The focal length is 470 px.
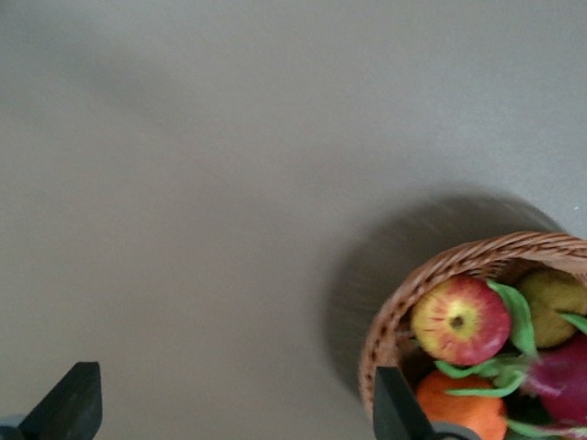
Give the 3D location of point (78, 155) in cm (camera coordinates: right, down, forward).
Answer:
(-18.5, -5.6, 38.9)

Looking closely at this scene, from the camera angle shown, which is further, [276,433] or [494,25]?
[276,433]

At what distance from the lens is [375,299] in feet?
1.43

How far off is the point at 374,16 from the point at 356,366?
31.7 centimetres

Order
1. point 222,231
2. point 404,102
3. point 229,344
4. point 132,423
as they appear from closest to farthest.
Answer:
point 404,102, point 222,231, point 229,344, point 132,423

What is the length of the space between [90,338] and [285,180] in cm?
25.2

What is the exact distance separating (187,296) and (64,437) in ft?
1.04

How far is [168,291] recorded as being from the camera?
1.422 ft

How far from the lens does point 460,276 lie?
0.37 m

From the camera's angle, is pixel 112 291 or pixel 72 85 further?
pixel 112 291

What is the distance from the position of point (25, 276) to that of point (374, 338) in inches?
12.83

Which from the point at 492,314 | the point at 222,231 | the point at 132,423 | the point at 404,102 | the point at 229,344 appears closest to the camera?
the point at 492,314

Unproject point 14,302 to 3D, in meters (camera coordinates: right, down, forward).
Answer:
(-0.272, 0.081, 0.436)

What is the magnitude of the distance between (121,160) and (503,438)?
40.9cm

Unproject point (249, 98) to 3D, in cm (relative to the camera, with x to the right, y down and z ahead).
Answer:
(-3.6, -9.9, 37.6)

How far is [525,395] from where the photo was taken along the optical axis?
1.363ft

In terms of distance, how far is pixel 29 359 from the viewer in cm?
45.8

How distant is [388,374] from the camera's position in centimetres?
14.4

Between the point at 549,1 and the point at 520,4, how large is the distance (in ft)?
0.07

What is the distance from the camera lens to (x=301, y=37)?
0.36 meters

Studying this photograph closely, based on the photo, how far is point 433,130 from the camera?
386 millimetres

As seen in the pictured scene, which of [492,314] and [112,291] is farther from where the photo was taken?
[112,291]

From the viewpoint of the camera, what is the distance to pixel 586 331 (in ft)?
1.19
